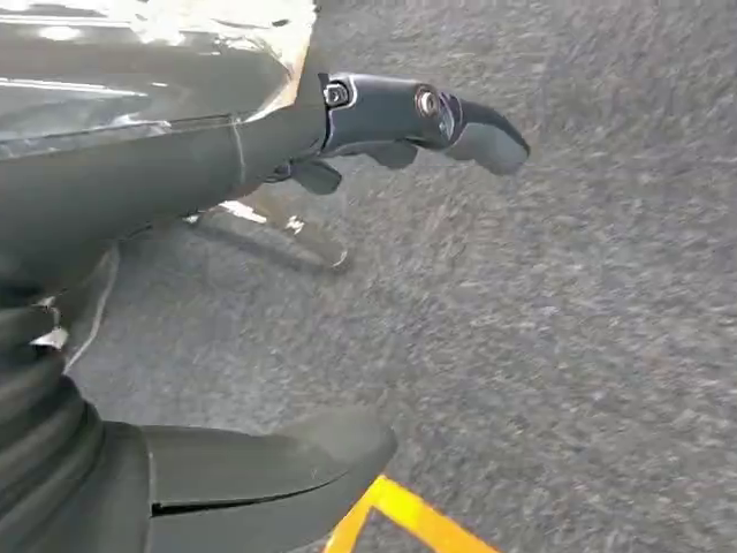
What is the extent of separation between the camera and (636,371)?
502 mm

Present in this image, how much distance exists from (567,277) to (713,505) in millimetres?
273

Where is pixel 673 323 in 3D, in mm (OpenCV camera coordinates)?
(325, 50, 498)

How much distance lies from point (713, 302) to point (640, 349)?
3.44 inches

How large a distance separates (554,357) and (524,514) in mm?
174

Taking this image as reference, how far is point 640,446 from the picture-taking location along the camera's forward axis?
47.5 cm

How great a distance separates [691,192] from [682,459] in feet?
0.961

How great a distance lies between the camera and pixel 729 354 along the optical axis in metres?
0.459

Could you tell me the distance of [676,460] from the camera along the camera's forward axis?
454 millimetres

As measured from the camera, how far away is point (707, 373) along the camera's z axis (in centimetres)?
46.3

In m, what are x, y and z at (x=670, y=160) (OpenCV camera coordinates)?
(0.361, -0.139, 0.558)

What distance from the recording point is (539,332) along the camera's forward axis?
57.3 cm

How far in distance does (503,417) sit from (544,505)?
10.1 cm

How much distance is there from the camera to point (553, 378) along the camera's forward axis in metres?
0.548

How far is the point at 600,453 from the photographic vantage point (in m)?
0.494

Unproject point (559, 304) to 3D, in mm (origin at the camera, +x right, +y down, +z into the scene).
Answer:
(228, 34, 572)

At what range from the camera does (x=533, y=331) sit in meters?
0.578
